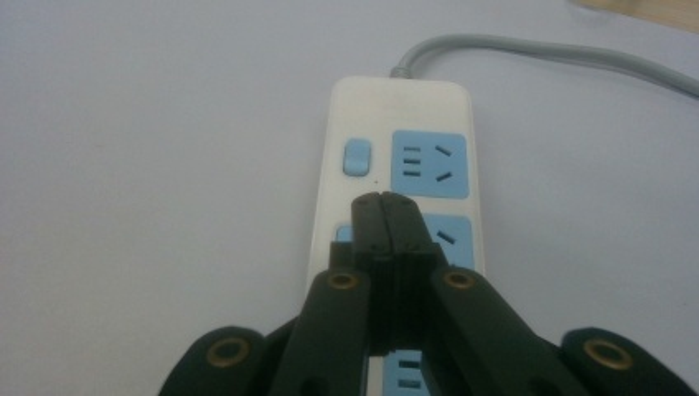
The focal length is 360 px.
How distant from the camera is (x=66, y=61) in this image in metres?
0.230

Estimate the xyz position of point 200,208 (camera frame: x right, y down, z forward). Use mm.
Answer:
(-77, 5, 187)

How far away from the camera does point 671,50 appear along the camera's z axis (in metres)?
0.238

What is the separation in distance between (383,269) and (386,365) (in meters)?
0.058

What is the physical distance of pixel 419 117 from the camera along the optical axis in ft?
0.580

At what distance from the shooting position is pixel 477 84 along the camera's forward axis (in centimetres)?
22.4

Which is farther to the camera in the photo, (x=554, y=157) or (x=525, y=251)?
(x=554, y=157)

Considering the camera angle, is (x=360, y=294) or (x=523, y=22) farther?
(x=523, y=22)

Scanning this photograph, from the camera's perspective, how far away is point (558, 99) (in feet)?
0.720

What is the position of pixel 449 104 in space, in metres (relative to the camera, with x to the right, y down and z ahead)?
(0.051, -0.048, 0.181)

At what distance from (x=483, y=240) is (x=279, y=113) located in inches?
5.33

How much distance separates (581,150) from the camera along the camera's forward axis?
20.4 cm

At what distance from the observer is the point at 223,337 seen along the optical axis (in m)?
0.061

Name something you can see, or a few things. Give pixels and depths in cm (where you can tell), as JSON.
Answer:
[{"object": "blue switch", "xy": [355, 155], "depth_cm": 16.6}, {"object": "grey cord", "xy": [544, 53]}, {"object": "white power strip", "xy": [399, 174], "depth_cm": 16.3}]

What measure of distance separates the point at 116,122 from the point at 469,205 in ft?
0.665

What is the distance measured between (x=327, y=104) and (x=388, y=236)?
5.69 inches

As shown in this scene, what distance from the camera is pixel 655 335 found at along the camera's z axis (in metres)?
0.162

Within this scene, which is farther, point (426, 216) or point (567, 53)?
point (567, 53)
